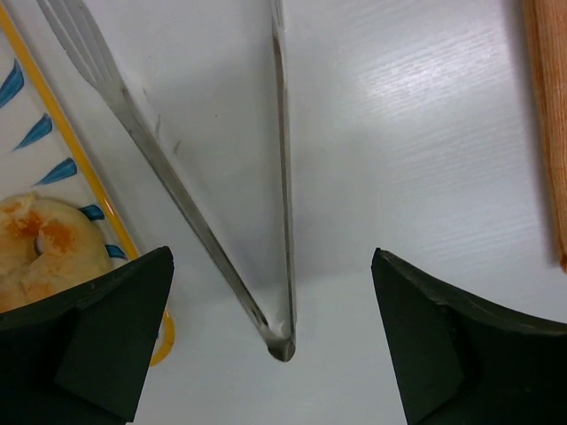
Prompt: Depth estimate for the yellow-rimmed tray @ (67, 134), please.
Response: Roughly 228 mm.

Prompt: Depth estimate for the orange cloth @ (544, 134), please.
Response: Roughly 200 mm.

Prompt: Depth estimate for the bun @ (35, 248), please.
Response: Roughly 251 mm.

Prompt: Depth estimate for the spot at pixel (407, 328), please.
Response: Roughly 107 mm.

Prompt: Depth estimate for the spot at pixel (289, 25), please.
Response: Roughly 198 mm.

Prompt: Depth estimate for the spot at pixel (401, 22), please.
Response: Roughly 191 mm.

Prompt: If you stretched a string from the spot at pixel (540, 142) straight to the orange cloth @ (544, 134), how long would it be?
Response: Roughly 5 mm.

